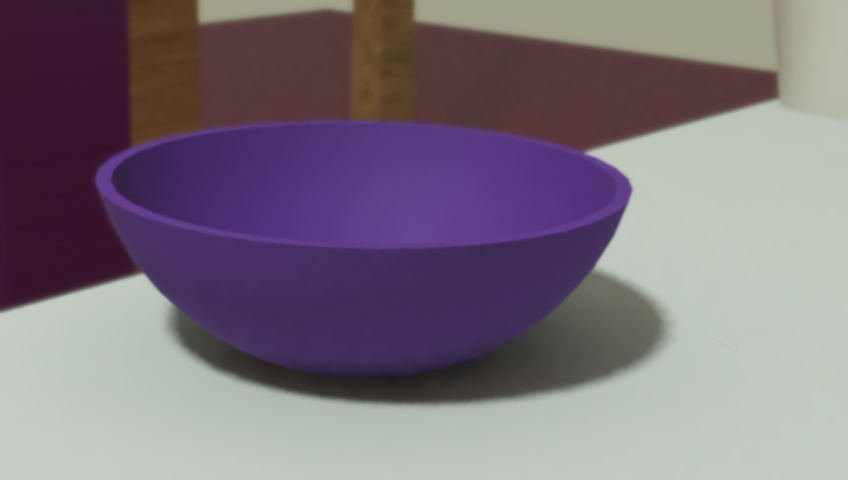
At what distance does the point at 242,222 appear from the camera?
33.7cm

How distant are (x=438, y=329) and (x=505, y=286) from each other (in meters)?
0.014

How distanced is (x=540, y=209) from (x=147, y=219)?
10.0 cm

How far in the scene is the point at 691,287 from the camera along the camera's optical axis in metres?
0.353

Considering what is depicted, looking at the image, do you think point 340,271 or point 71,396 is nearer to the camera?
point 340,271

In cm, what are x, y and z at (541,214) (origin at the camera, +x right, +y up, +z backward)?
(2.6, 0.6, -33.0)

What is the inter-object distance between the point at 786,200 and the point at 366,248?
0.722 feet

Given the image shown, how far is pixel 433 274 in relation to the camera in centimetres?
25.6

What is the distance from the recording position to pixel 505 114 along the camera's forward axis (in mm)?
4430

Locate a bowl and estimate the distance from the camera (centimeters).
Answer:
[363,202], 34.9 centimeters

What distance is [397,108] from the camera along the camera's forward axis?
111.42 inches

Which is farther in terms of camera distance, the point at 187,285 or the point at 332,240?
the point at 332,240

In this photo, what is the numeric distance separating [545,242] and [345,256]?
0.121ft

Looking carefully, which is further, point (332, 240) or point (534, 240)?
point (332, 240)

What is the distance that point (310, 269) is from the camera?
0.255m

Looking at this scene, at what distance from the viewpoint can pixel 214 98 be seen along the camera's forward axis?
4.536m

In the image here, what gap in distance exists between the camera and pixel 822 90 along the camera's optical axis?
1.840ft

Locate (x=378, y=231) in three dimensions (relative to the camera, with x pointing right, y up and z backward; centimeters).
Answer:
(-1.1, 0.2, -34.6)
